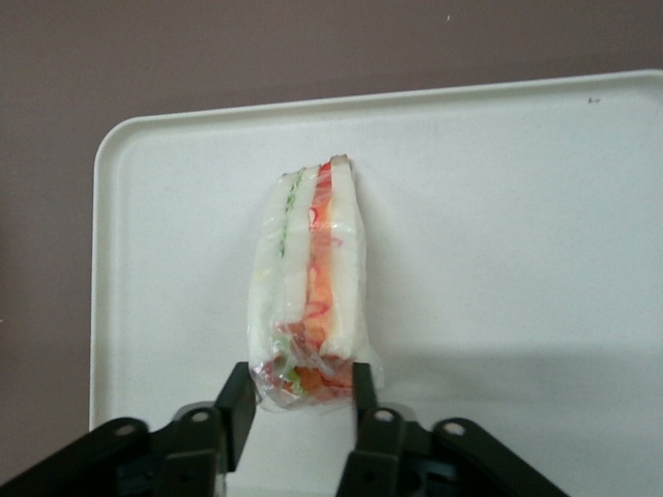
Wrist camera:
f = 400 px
* **proximity winner the point at (x=303, y=386) vs the point at (x=185, y=420):** point at (x=185, y=420)
* **measured distance the point at (x=430, y=386) to the point at (x=51, y=440) (cm):** 27.2
* **distance camera to the cream tray at (x=497, y=207) (cm):** 24.0
